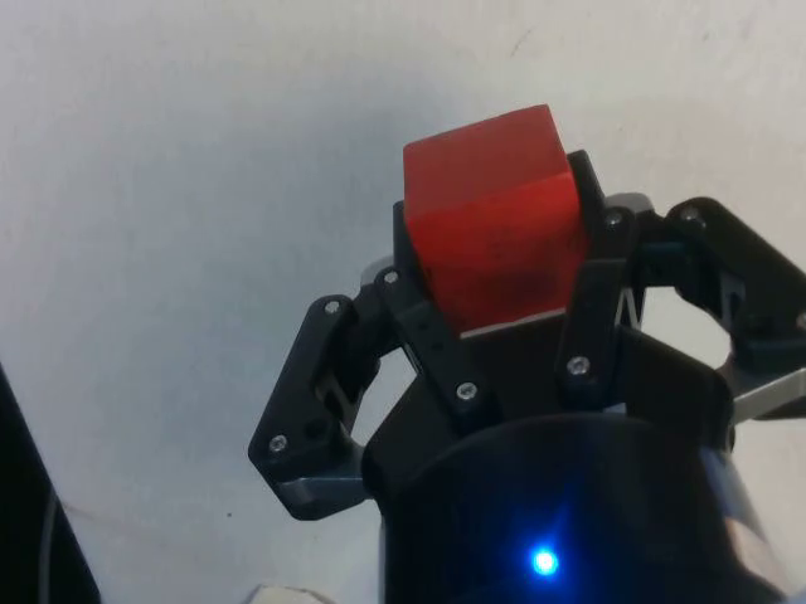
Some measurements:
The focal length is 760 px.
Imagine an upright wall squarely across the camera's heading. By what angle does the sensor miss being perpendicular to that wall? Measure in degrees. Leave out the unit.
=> 36
